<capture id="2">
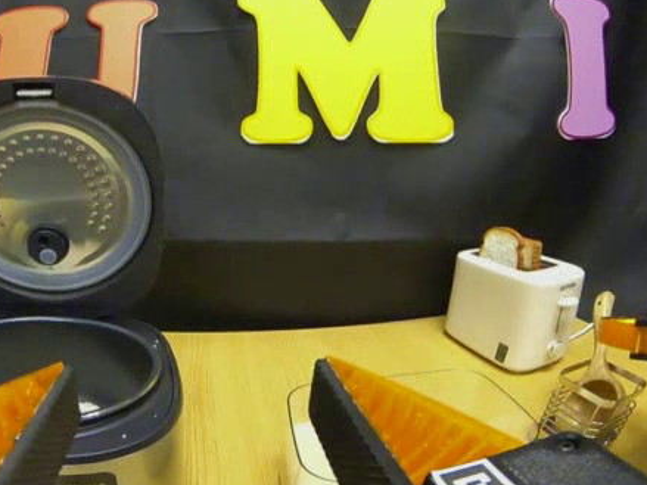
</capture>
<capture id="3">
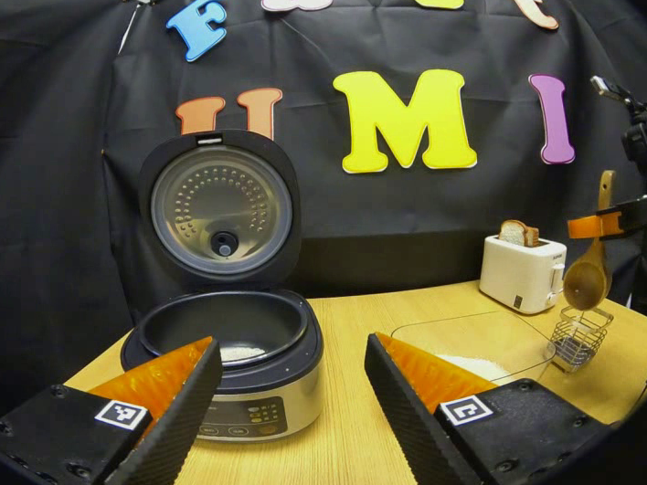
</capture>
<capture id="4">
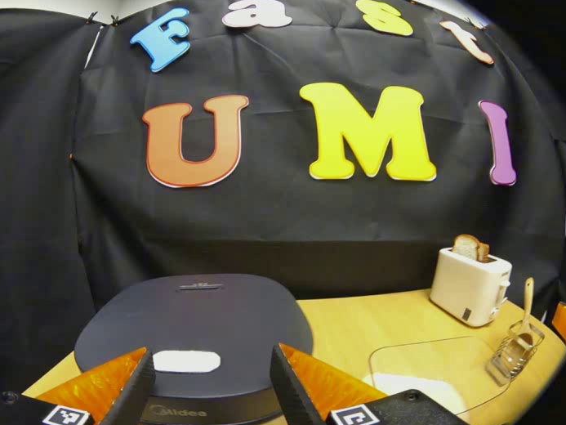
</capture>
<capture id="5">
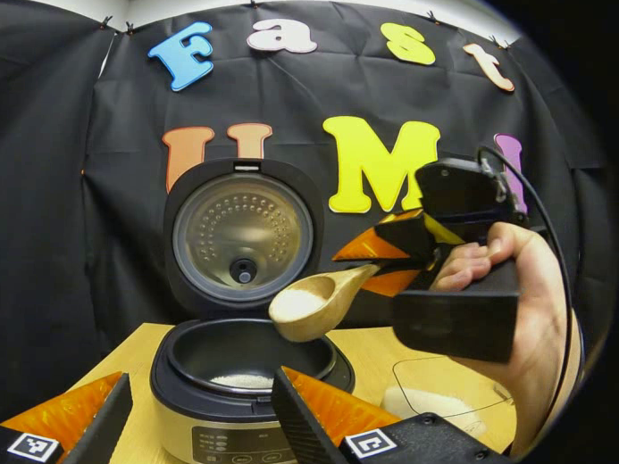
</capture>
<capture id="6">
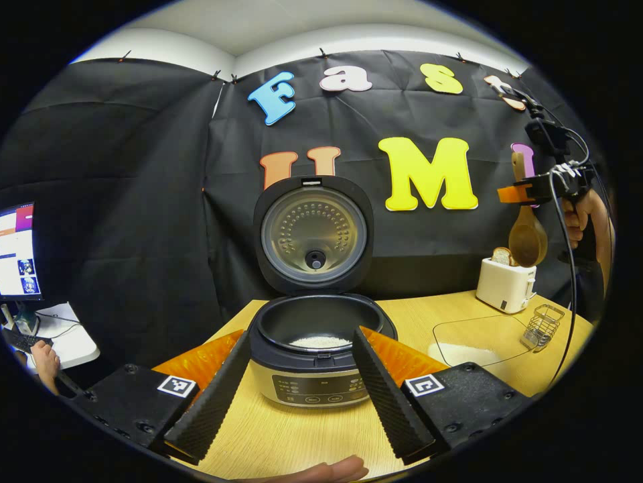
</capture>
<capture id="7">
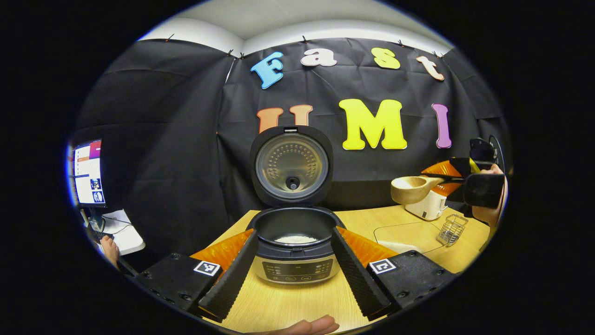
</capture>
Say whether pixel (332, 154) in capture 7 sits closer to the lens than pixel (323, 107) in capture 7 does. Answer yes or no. yes
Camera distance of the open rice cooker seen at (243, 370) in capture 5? 34.4 centimetres
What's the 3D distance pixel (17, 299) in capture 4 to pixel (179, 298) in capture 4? 68.2 centimetres
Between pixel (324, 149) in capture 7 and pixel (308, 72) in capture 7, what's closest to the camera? pixel (324, 149) in capture 7
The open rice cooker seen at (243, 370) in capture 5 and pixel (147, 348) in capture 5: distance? 29.5 centimetres
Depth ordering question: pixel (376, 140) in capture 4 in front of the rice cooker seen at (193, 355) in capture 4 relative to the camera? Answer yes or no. no
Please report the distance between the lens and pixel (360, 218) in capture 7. 56.4 centimetres
